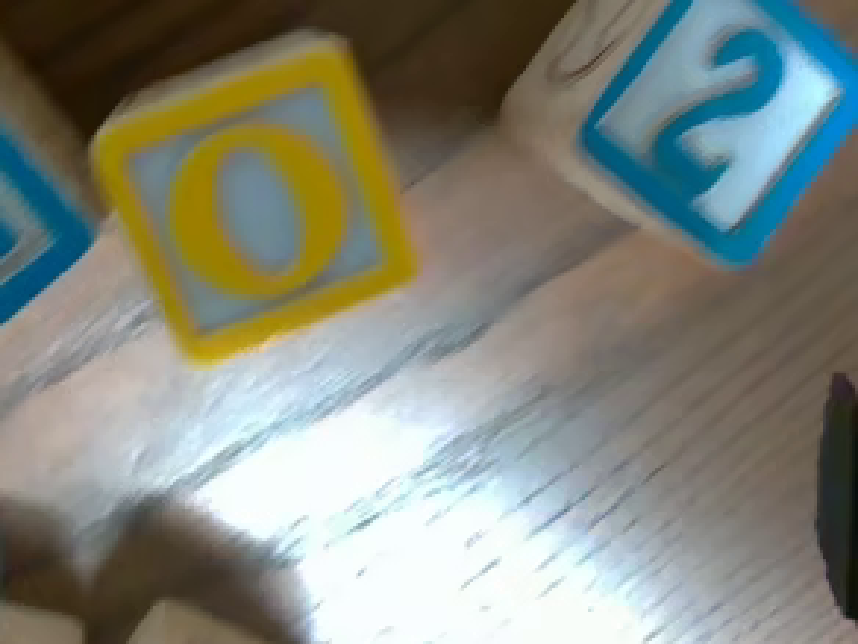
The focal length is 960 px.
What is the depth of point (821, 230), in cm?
15.5
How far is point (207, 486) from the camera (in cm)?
14.3
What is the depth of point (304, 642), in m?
0.151
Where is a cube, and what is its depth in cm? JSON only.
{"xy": [689, 95], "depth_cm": 11.3}
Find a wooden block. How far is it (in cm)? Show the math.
Pixel: (239, 163)
Edge pixels: (134, 245), (380, 146)
Size in pixels = √((380 − 134)² + (245 − 146)²) = 265 px
True size ≈ 2.9 cm
Distance from the camera = focal length × true size / size in pixels = 960 × 2.9 / 265 = 10.5 cm
